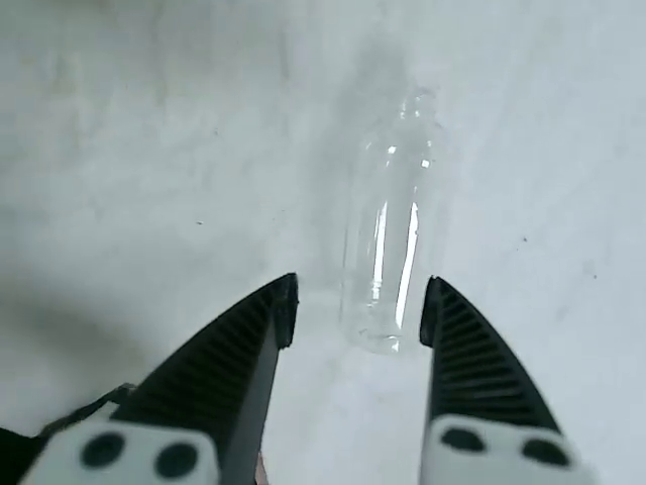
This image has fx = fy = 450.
the uncapped bottle near (395,202) distance from lens ... 20.3cm
depth reading for pixel (170,238) ... 21.0cm
pixel (431,71)/pixel (336,468) closer to camera ... Pixel (431,71)
pixel (170,238) to the uncapped bottle near (395,202) straight line ... 10.4cm
pixel (582,146) camera range ... 19.3cm
sensor-to-pixel (479,173) distance ... 20.0cm
est. distance pixel (30,250) to pixel (529,134) ... 22.9cm
